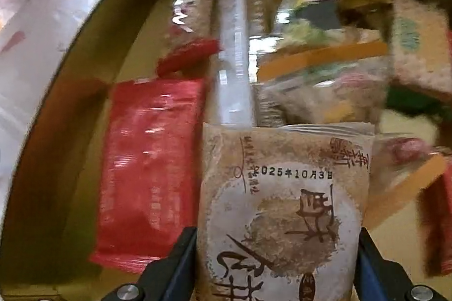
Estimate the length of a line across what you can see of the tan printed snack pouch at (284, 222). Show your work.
Physical span ≈ 5.3 cm
Edges: (198, 217), (360, 228)
Apparent span = √((360 - 198)² + (228 - 217)²) = 162 px
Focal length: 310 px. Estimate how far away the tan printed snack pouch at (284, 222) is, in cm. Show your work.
Distance from the camera = focal length · physical span / apparent span = 310 · 5.3 / 162 = 10.1 cm
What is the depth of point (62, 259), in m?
0.126
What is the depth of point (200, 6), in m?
0.172
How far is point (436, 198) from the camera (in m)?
0.148
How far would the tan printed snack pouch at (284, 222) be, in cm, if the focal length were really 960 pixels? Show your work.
Distance from the camera = focal length · physical span / apparent span = 960 · 5.3 / 162 = 31.4 cm
